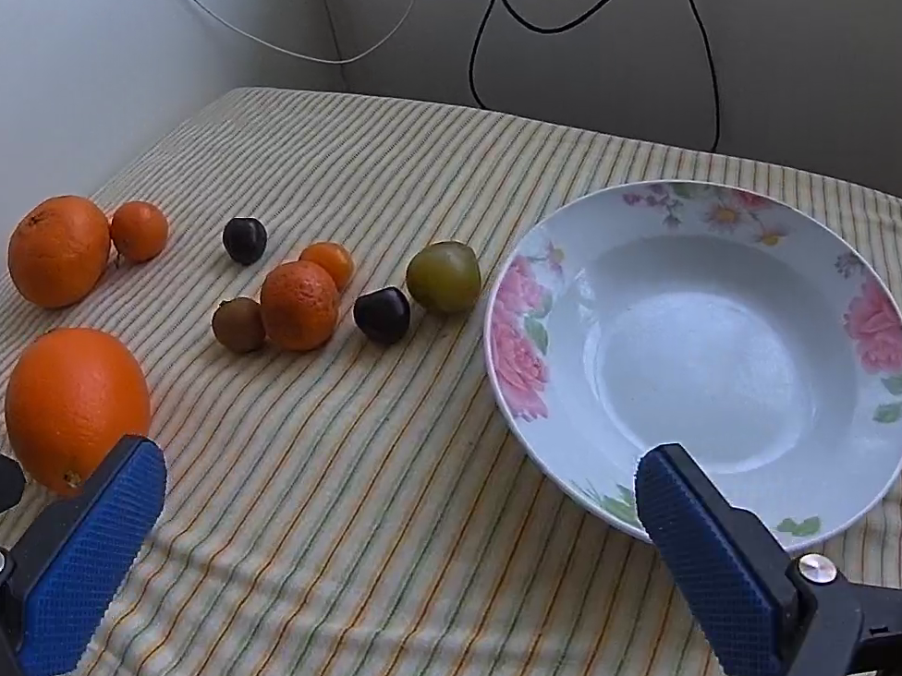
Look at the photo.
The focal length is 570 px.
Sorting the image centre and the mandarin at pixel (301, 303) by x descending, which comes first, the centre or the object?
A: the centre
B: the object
A

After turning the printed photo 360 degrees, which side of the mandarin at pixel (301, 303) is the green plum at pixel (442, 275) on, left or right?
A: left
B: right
B

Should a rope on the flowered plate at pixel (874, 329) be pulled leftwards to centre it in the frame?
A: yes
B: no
A

